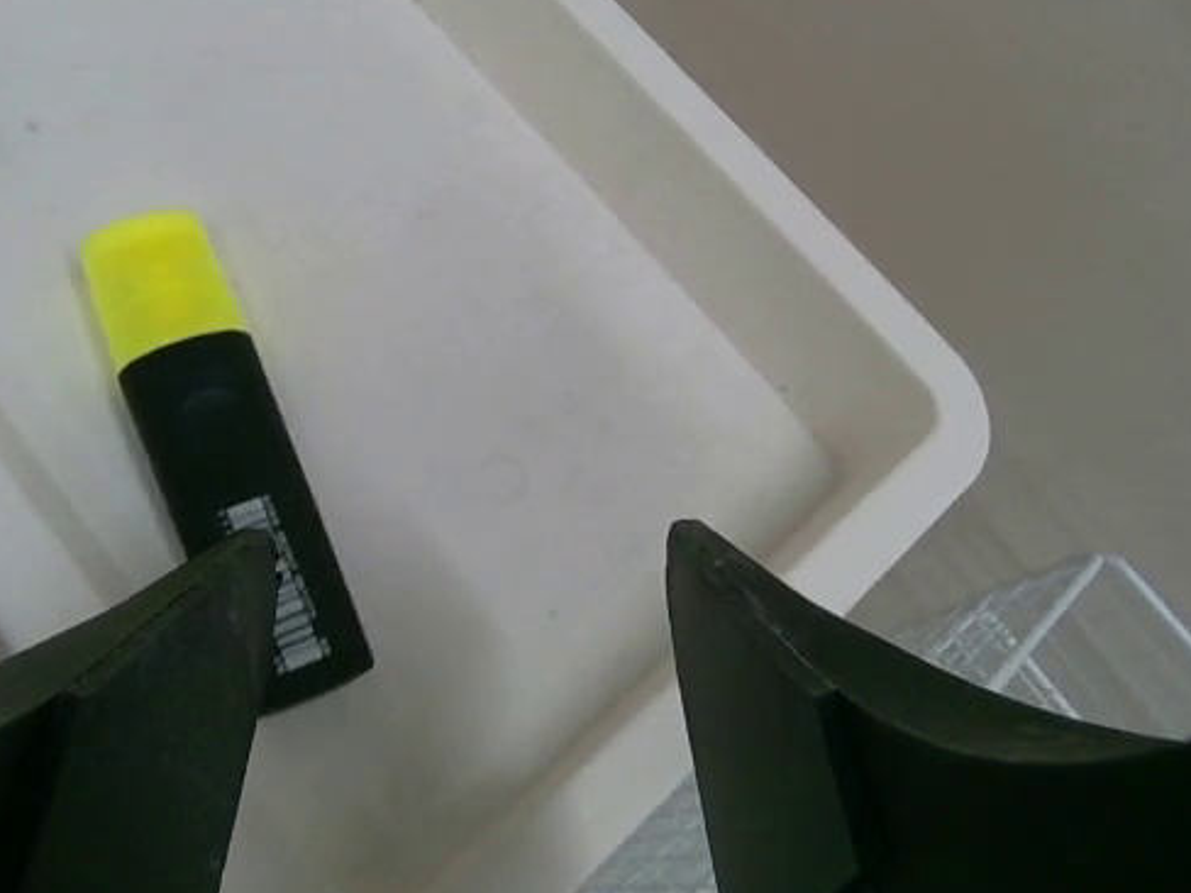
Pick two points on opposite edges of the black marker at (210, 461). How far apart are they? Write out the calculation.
True size ≈ 2.6 cm
Edge pixels: (157, 482), (287, 432)
Size in the image = √((287 − 157)² + (482 − 432)²) = 139 px
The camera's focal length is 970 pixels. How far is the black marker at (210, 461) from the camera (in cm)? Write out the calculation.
Depth = focal length × true size / size in the image = 970 × 2.6 / 139 = 18.1 cm
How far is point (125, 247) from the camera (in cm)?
19.6
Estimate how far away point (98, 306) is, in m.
0.197
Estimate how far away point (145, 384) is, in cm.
18.7
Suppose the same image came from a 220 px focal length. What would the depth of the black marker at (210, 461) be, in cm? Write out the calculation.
Depth = focal length × true size / size in the image = 220 × 2.6 / 139 = 4.1 cm
